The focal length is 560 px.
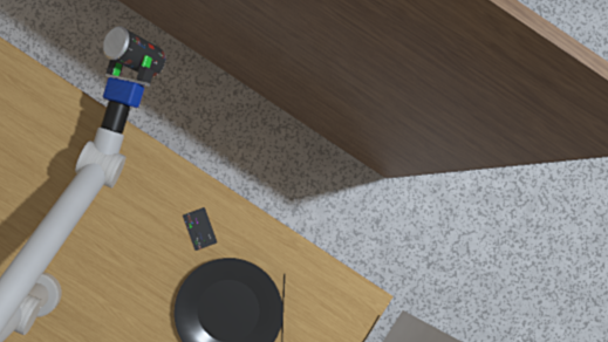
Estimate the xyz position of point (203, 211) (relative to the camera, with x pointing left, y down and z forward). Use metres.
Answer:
(0.226, 0.090, 1.222)

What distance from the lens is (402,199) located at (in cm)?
196.3

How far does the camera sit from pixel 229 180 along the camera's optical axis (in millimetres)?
1849

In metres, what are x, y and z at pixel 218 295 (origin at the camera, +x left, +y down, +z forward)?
(0.191, 0.277, 1.216)

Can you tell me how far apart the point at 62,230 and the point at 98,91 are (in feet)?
3.121

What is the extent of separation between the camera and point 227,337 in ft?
3.989

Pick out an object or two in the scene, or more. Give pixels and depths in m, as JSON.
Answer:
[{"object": "card", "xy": [199, 228], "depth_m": 1.218}, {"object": "can", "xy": [132, 50], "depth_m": 1.038}]

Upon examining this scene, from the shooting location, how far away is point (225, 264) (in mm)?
1211

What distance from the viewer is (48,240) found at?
91.0 centimetres

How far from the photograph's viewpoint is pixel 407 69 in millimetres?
1071

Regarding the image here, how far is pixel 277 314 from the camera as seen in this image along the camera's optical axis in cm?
122.8

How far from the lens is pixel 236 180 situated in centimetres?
185.4
